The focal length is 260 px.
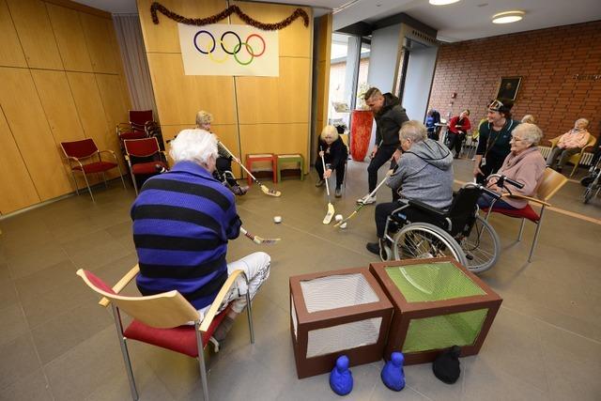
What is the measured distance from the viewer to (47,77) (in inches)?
138

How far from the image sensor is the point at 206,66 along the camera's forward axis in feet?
12.7

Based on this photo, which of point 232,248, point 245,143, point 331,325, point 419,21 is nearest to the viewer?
point 331,325

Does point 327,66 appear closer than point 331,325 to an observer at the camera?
No

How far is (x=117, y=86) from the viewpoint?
4496mm

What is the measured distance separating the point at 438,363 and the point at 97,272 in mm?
2626

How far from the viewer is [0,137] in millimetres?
3146

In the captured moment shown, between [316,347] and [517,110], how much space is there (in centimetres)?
841

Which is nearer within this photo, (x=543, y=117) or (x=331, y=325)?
(x=331, y=325)

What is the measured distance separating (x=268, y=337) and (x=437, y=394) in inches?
38.6

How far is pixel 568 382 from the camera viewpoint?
143 cm

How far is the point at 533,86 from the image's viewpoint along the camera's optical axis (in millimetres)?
6402

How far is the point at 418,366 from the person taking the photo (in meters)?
1.51

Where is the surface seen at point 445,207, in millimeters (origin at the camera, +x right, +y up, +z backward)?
(1133, -51, -2041)

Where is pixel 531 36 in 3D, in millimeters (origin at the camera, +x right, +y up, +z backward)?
(5514, 3915, -6227)

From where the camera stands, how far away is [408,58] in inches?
281

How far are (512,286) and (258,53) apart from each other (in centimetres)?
425

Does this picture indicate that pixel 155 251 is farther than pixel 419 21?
No

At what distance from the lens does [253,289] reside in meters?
1.53

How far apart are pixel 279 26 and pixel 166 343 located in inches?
170

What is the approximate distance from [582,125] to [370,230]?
555 centimetres

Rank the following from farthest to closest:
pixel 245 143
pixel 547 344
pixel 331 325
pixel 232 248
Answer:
pixel 245 143
pixel 232 248
pixel 547 344
pixel 331 325

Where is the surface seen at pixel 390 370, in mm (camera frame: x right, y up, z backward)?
(469, -888, -1366)
